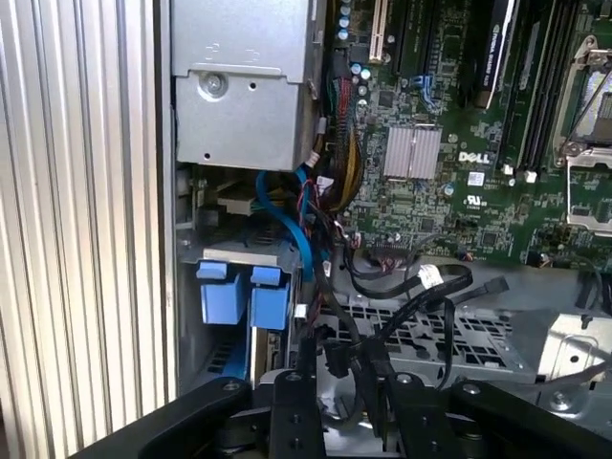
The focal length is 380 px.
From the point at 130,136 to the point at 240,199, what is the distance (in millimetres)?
178

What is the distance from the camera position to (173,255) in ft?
0.705

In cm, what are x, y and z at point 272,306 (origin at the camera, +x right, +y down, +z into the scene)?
(-2.1, 4.4, 22.8)

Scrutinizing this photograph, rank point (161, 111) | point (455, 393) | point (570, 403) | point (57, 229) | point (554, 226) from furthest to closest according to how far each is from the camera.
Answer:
point (57, 229) → point (554, 226) → point (570, 403) → point (161, 111) → point (455, 393)

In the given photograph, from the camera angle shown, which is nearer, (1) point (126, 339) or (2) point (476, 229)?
(2) point (476, 229)

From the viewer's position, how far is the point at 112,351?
0.437 m

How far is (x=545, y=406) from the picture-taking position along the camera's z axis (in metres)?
0.294

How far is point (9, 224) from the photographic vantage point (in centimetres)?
40.5

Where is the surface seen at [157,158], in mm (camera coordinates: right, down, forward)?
(-78, -40, 196)

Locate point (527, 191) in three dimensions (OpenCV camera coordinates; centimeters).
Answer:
(19.3, -3.7, 32.8)

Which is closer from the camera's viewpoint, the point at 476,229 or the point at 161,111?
the point at 161,111

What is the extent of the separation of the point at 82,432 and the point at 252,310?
410 mm

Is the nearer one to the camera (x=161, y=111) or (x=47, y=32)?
(x=161, y=111)

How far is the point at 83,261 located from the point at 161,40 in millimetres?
313

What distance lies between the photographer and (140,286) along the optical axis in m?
0.413

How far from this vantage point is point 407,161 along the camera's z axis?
321mm

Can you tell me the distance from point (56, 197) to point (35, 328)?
167 mm

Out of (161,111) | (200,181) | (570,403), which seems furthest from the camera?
(570,403)

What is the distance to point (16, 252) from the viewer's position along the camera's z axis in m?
0.413

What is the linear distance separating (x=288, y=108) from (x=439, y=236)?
0.214 metres

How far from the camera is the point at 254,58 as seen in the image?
0.182 meters

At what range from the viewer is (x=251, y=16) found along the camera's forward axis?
177mm

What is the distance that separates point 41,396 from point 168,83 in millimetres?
470
